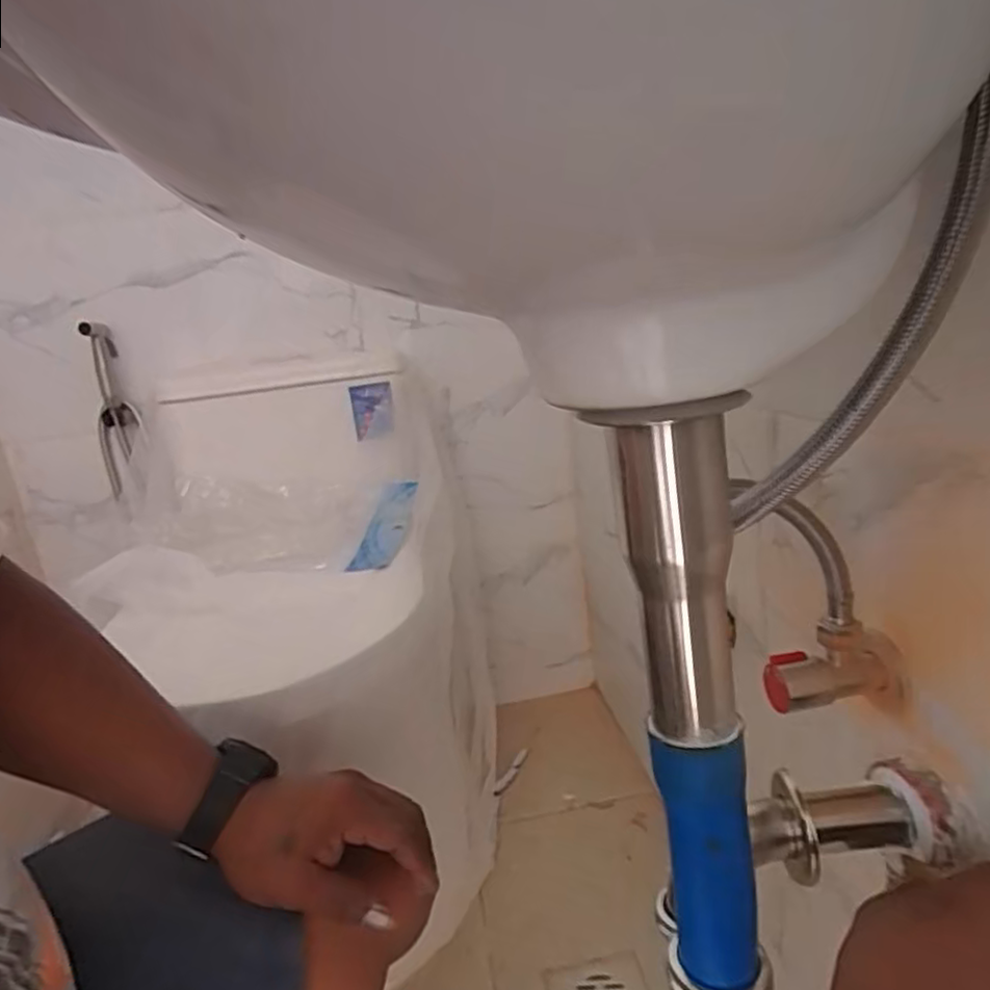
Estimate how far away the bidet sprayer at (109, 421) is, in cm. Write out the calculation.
Opposite edges: (84, 320), (118, 499)
Actual size ≈ 26.9 cm
Apparent size = √((118 − 84)² + (499 − 320)²) = 182 px
Focal length ≈ 680 px
Depth = focal length × actual size ÷ apparent size = 680 × 26.9 ÷ 182 = 100.5 cm
